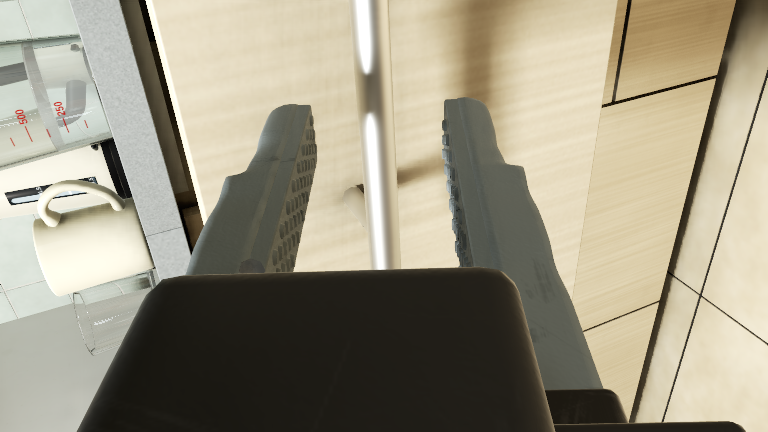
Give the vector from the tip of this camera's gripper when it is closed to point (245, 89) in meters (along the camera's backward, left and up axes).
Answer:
(-0.032, 0.043, 0.017)

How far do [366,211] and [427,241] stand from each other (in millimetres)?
64

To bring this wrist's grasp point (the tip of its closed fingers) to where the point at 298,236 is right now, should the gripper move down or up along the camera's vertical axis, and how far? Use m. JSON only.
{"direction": "down", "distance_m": 0.028}

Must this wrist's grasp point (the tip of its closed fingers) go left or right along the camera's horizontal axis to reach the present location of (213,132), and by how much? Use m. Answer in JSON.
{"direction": "left", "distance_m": 0.054}

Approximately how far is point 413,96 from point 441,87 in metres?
0.012

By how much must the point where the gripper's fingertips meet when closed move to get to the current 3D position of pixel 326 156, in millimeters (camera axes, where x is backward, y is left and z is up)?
(-56, 19, -2)

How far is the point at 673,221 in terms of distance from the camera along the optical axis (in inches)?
37.48

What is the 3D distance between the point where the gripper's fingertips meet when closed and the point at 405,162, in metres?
0.073

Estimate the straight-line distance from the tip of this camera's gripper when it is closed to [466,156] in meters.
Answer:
0.039

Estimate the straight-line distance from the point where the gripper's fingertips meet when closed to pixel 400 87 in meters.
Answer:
0.060

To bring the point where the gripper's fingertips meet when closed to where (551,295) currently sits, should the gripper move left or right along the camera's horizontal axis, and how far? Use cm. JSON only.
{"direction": "right", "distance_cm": 2.7}

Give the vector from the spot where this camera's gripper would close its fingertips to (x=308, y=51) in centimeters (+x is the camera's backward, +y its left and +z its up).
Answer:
(-3.4, 2.3, 3.0)

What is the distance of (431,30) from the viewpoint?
0.708ft

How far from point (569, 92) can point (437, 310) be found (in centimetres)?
23.0

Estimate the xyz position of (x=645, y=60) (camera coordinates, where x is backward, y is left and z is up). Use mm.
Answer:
(-761, -323, 192)

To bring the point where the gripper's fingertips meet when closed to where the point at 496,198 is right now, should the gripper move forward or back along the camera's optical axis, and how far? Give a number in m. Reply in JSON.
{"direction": "back", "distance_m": 0.049}

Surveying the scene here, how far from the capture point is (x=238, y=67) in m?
0.194

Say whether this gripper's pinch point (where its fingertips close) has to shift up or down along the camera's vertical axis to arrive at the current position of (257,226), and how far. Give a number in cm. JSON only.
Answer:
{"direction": "down", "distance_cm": 2.5}

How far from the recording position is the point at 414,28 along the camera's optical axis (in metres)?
0.213

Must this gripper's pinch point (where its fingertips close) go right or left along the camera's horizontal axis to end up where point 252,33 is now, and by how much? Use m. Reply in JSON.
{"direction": "left", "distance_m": 0.039}
